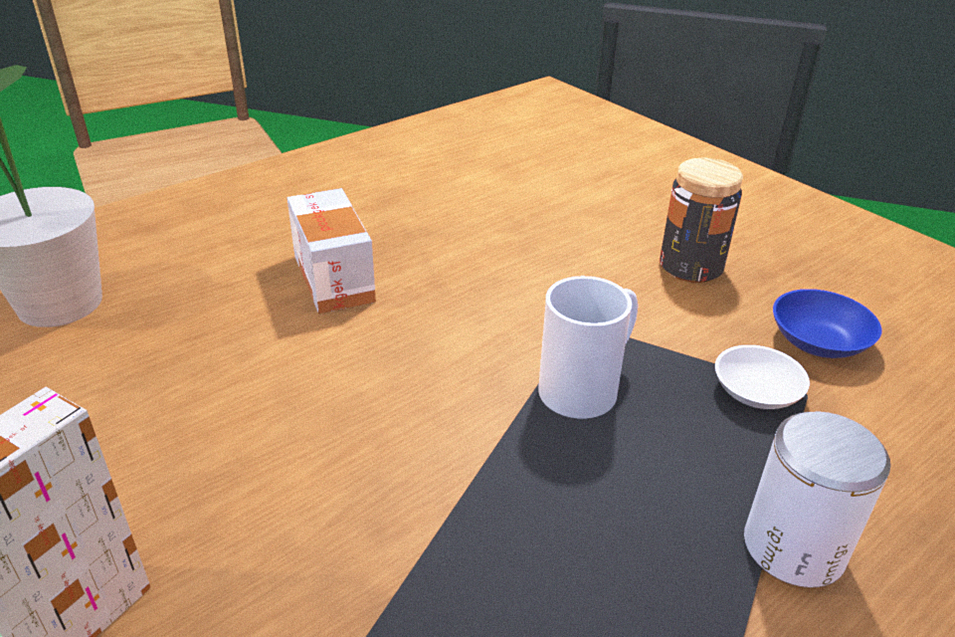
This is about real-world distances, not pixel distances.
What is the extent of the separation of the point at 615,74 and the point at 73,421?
1.432 m

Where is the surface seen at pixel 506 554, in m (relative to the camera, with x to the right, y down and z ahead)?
(0.022, 0.176, 0.608)

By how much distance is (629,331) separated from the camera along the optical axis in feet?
2.508

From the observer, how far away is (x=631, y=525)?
0.633 metres

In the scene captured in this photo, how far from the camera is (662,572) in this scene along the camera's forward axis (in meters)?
0.598

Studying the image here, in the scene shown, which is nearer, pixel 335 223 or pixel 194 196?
pixel 335 223

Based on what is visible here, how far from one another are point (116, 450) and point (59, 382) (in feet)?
0.389

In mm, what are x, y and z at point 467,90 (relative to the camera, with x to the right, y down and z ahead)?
(-38, -833, 2985)

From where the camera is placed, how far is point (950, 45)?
8.020 feet

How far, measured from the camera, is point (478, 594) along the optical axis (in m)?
0.580

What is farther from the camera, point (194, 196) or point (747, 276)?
point (194, 196)

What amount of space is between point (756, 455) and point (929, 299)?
1.152 ft

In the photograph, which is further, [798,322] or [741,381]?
[798,322]

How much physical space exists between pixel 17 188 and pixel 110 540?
41.2cm

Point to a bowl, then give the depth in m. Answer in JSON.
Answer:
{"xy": [761, 376], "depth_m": 0.772}

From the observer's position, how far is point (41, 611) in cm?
50.1

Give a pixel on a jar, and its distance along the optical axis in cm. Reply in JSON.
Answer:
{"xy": [700, 219], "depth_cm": 85.7}

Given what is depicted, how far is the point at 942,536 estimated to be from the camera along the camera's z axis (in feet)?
2.074

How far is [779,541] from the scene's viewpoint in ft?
1.882
